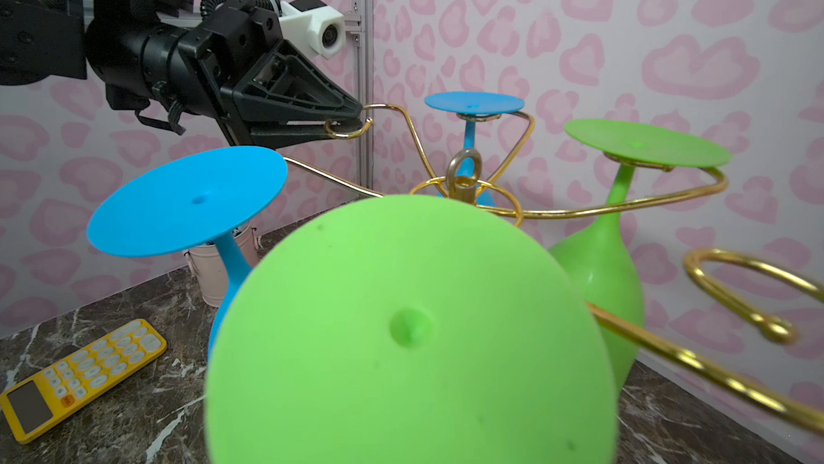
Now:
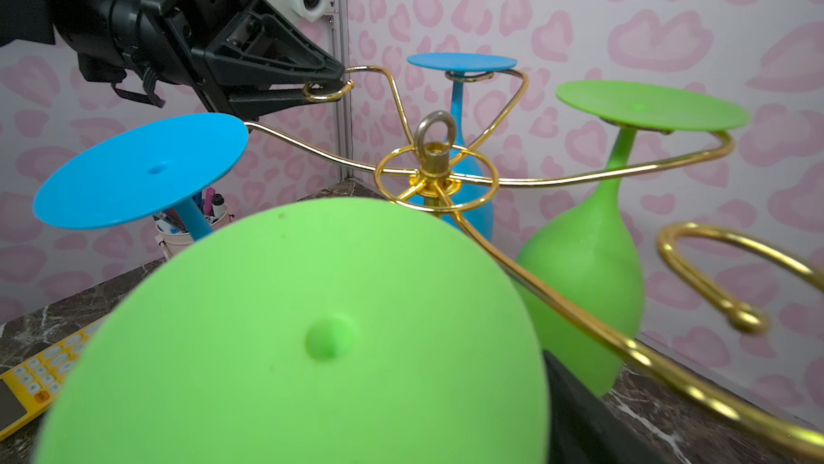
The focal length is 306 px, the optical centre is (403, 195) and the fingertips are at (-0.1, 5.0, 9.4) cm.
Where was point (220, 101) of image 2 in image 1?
[242, 134]
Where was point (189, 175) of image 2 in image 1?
[234, 204]
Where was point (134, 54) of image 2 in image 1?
[163, 88]
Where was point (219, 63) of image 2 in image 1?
[246, 101]
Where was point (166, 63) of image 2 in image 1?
[191, 96]
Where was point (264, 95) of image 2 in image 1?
[284, 130]
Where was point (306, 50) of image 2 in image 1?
[326, 89]
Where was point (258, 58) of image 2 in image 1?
[282, 96]
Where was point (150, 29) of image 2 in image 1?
[181, 67]
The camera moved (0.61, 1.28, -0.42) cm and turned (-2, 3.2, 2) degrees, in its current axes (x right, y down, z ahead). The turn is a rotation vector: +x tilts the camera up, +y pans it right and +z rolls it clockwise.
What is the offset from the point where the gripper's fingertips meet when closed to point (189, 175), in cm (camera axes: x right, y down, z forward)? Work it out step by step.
Match in image 1: (234, 204)
Lens distortion: small, but non-square pixels can throw off triangulation
Depth ≈ 11.7 cm
Right of the camera = (x - centre x) * depth / focal length = (189 - 403) * 11.7 / 306 = -8.2 cm
Down from the camera = (y - centre y) * depth / focal length = (175 - 195) * 11.7 / 306 = -0.8 cm
From the fingertips = (right, down, depth) - fingertips = (-8.2, -0.8, 11.7) - (-0.1, 5.0, 9.4) = (-8.1, -5.8, 2.3) cm
Between the fingers? no
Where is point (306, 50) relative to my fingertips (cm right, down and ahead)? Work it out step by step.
Match in image 1: (326, 89)
Lens distortion: small, but non-square pixels can throw off triangulation
Depth ≈ 21.6 cm
Right of the camera ≈ -6.9 cm
Down from the camera ≈ -9.6 cm
From the fingertips = (right, down, depth) - fingertips = (-6.9, -9.6, 21.6) - (-0.1, 5.0, 9.4) = (-6.8, -14.6, 12.2) cm
Between the fingers? no
